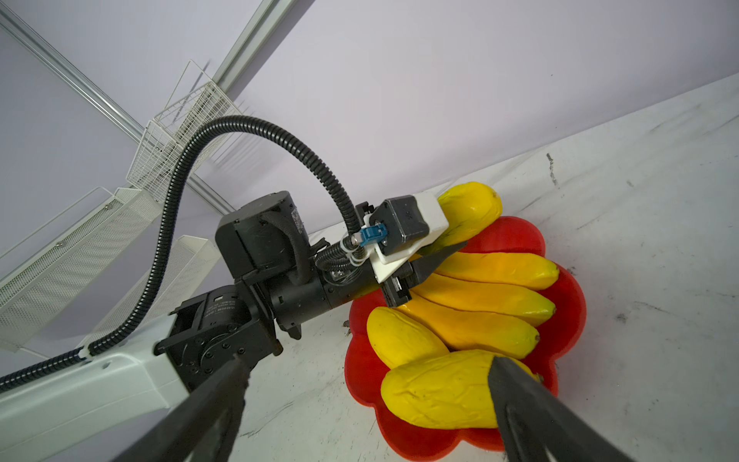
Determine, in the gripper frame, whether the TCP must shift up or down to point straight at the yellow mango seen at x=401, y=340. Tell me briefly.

The gripper should go down.

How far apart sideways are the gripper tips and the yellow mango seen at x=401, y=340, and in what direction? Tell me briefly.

Looks like 0.041 m right.

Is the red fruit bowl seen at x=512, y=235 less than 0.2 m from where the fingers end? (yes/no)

No

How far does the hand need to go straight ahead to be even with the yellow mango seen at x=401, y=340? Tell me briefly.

Approximately 0.130 m.

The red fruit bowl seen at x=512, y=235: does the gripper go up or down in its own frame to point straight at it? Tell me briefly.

Move the gripper down.

